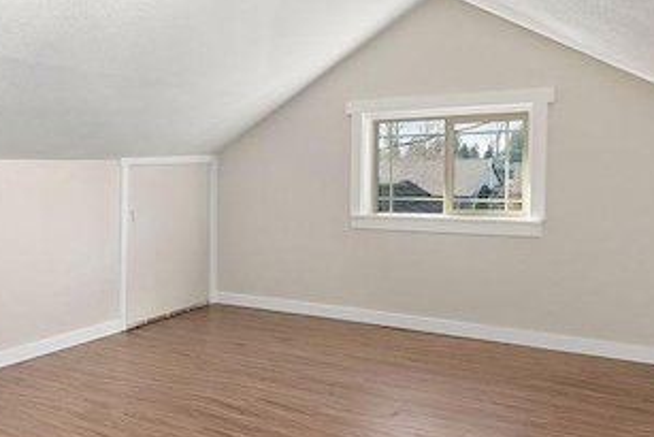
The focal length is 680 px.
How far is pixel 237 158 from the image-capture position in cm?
580

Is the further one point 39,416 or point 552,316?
point 552,316

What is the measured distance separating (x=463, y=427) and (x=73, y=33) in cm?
261

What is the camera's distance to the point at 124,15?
3200 millimetres

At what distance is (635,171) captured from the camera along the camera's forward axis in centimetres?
452

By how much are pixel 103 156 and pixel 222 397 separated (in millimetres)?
2000

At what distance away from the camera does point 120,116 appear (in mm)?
4157

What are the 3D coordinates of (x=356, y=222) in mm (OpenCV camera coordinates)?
(212, 21, 5380)

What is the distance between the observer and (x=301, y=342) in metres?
4.76

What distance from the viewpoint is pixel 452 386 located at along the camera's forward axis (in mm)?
3910

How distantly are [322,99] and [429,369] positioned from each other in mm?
2338

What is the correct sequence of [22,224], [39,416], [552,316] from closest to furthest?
[39,416] → [22,224] → [552,316]

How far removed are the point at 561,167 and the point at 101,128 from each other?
3.05 m

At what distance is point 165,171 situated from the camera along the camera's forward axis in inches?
207

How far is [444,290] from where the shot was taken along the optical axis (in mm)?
5116

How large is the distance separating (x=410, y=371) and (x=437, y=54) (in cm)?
229

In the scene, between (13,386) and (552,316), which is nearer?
(13,386)

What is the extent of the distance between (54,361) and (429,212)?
2889mm

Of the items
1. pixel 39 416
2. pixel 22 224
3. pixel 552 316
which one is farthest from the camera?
pixel 552 316

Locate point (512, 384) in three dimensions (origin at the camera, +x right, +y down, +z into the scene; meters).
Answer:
(1.00, 0.90, 3.99)

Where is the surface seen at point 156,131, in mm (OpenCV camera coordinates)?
(-1223, -627, 4682)

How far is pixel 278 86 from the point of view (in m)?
5.09
